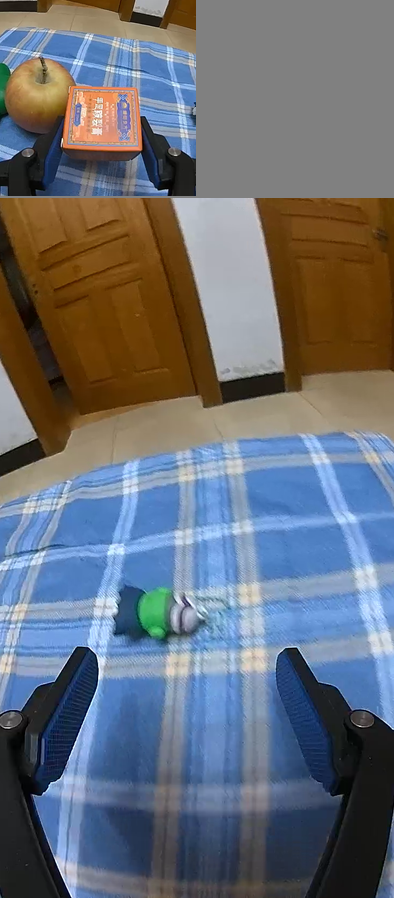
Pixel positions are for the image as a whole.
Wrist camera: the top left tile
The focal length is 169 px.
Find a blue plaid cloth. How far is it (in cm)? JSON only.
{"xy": [160, 73], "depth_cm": 25.4}
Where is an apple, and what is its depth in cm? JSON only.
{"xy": [38, 94], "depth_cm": 12.6}
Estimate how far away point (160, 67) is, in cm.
26.6
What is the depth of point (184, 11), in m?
1.83
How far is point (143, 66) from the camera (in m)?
0.26
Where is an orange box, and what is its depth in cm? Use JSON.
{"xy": [103, 119], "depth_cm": 10.0}
